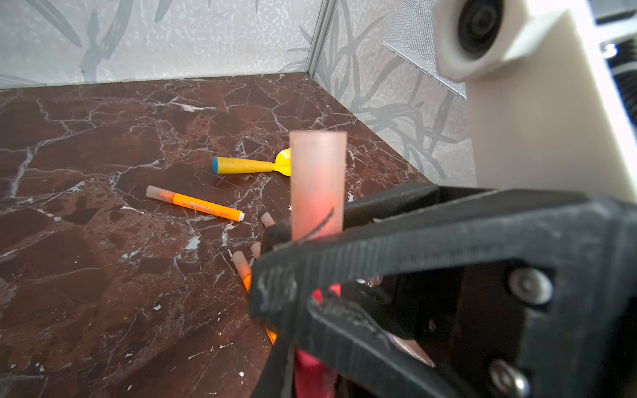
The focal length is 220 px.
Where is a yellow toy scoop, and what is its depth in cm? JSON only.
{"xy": [224, 165], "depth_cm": 35.9}
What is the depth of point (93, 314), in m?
0.225
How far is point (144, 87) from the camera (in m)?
0.451
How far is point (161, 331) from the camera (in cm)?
23.5
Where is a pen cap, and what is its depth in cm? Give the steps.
Location: (160, 194)
Edges: (146, 190), (172, 198)
Apparent size = √((172 - 146)² + (198 - 190)²) = 27 px
Real size ≈ 3.6 cm
Distance from the camera = focal length × real size / apparent size = 220 × 3.6 / 27 = 29.3 cm
